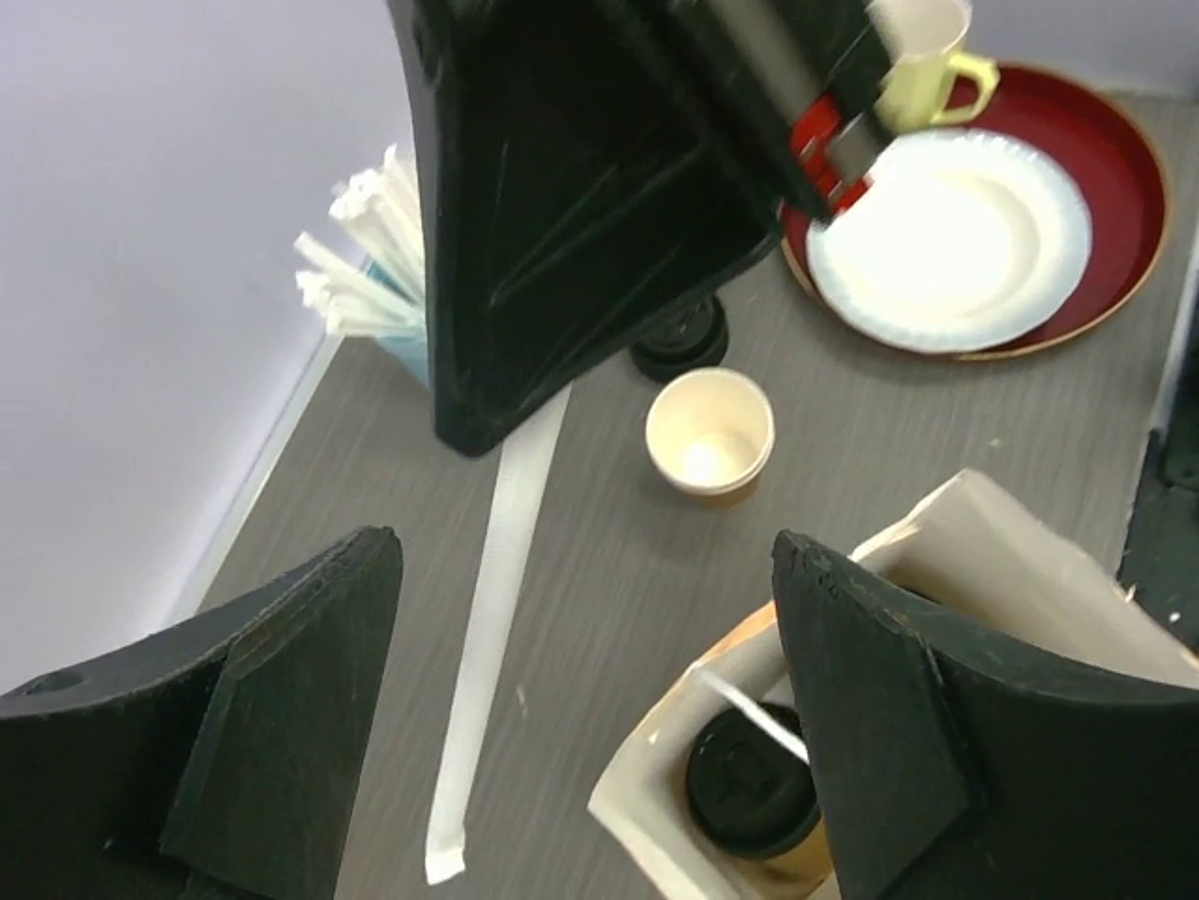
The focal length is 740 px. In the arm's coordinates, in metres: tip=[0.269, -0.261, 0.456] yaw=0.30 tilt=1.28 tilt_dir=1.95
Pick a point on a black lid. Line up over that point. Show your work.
Black lid: pixel (752, 795)
Spot straight below the gripper: (697, 654)
Error right in the image ≈ 0.009 m
Error up in the image ≈ -0.060 m
Image right, in the arm's axes = (cos(yaw), sin(yaw)) = (cos(0.30), sin(0.30)) = (0.955, 0.296)
Image up, in the arm's axes = (-sin(yaw), cos(yaw)) = (-0.296, 0.955)
Move = error right * image right + error up * image up = 0.009 * (0.955, 0.296) + (-0.060) * (-0.296, 0.955) = (0.026, -0.055) m
New position = tip + move = (0.269, -0.261) + (0.026, -0.055) = (0.295, -0.316) m
Distance to move = sqrt(0.026^2 + (-0.055)^2) = 0.061 m
Lined up before moving (within 0.02 m)? 0.061 >= 0.02, so no
